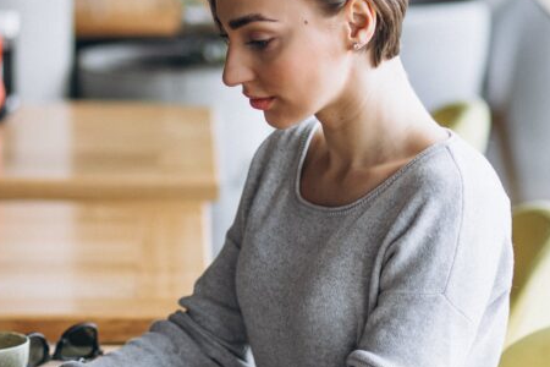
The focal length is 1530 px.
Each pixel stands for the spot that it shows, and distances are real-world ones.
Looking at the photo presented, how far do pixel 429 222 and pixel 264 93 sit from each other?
0.25 meters

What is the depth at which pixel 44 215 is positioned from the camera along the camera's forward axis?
2933mm

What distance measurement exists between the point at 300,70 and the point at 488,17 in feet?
12.8

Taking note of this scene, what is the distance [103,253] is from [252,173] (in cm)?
72

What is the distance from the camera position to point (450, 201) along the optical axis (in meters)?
1.73

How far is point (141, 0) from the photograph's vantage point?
6.36 meters

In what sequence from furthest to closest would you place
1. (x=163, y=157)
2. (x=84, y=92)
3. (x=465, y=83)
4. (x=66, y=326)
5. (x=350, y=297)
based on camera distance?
(x=465, y=83) → (x=84, y=92) → (x=163, y=157) → (x=66, y=326) → (x=350, y=297)

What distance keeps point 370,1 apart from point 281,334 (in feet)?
1.36

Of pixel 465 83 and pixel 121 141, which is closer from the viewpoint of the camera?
pixel 121 141

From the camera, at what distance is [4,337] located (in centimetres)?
197

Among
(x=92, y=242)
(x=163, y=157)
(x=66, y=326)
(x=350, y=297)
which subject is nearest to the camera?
(x=350, y=297)

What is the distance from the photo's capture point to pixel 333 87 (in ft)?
5.93

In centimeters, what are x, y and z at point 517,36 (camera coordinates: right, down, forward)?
(96, -58, 607)

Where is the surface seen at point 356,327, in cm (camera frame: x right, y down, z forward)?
(9, 17, 177)

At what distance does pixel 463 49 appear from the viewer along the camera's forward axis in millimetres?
5279

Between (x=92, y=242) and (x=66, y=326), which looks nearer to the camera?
(x=66, y=326)

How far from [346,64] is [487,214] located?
243 mm

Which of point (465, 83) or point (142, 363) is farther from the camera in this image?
point (465, 83)

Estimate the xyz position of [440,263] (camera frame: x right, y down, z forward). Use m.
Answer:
(0.18, 0.09, 1.69)

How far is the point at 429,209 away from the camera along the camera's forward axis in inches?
67.7

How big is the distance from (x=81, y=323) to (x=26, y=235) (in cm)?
64

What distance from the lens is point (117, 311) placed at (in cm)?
234

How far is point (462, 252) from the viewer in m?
1.71
